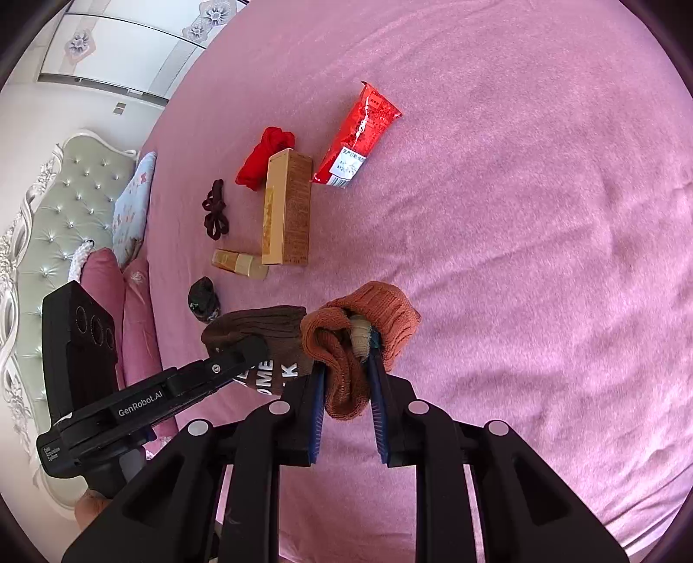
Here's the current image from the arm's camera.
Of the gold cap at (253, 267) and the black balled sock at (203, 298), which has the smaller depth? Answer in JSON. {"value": "gold cap"}
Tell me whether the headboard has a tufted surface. Yes, it's tufted.
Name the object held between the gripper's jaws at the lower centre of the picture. A rust-brown knitted item
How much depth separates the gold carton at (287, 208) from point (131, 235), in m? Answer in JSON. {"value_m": 0.495}
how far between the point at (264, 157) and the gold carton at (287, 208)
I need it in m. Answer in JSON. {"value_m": 0.090}
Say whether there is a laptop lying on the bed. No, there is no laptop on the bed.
